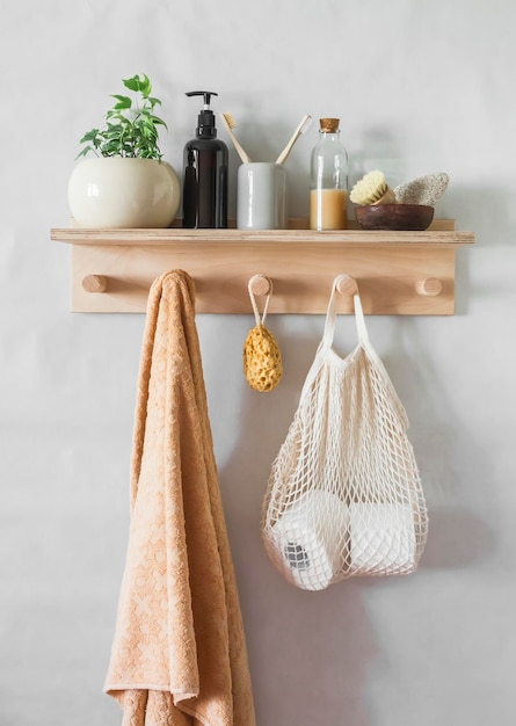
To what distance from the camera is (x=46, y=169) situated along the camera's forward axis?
1188mm

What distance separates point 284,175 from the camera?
3.67 ft

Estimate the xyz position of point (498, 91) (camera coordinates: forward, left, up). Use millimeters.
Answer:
(1189, -360, 408)

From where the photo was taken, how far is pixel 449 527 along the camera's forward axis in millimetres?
1225

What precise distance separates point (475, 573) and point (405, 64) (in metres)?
0.78

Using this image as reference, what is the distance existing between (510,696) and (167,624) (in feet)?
1.90

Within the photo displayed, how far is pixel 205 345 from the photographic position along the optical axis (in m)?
1.20

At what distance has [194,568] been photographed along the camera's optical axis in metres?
1.07

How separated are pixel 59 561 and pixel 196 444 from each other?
13.1 inches

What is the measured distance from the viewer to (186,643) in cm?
99

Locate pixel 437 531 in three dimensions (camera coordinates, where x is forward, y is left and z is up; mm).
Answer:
(1223, -277, -260)

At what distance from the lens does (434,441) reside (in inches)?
47.9

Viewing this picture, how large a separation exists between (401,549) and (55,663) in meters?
0.56

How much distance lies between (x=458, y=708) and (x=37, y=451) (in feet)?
2.50

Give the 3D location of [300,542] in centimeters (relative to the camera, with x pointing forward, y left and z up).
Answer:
(108, -6, -24)

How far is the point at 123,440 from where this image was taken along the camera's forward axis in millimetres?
1210

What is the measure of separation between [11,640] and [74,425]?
0.35 m

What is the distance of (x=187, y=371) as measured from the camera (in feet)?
3.51
